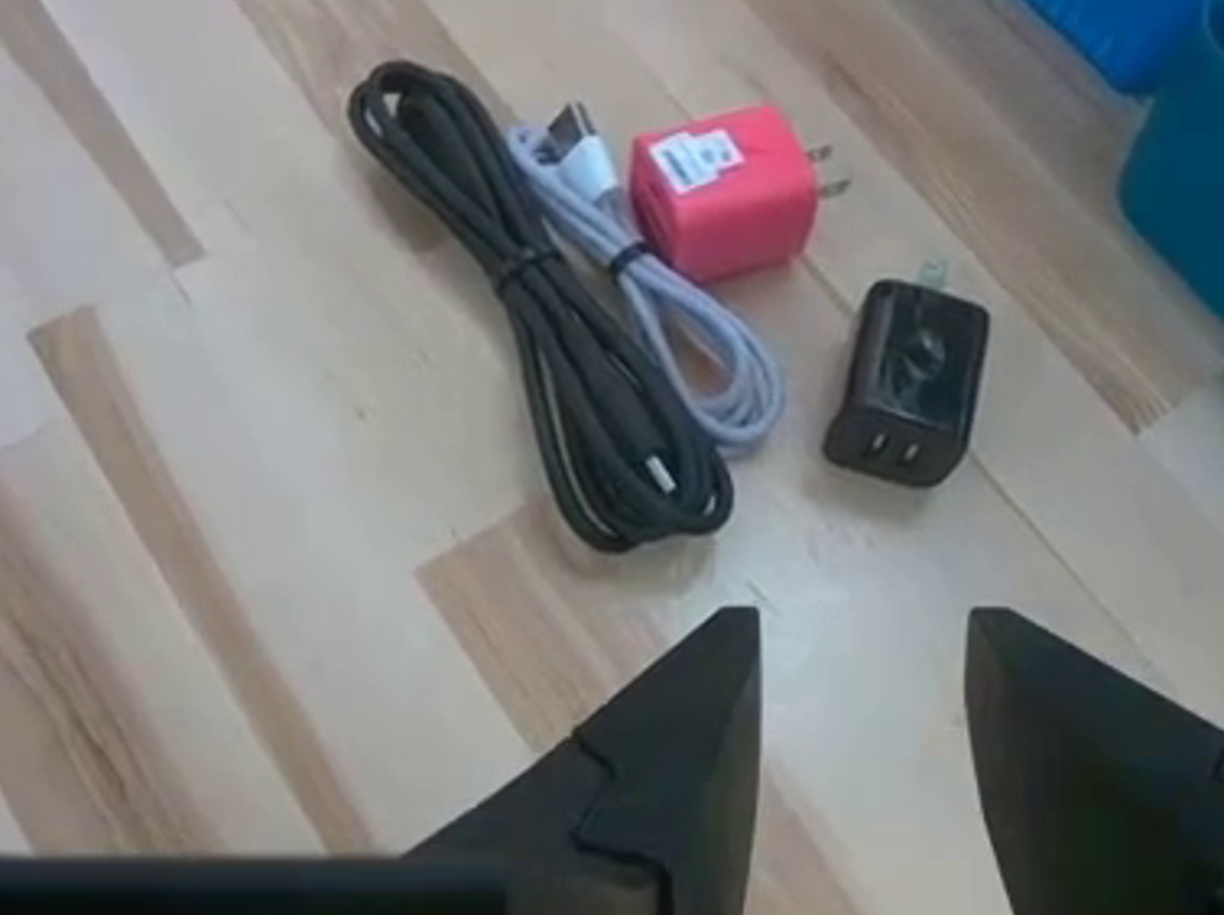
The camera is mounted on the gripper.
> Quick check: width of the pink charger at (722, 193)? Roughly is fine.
around 5 cm
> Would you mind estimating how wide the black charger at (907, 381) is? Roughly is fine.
around 3 cm
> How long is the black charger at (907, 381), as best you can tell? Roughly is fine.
around 5 cm
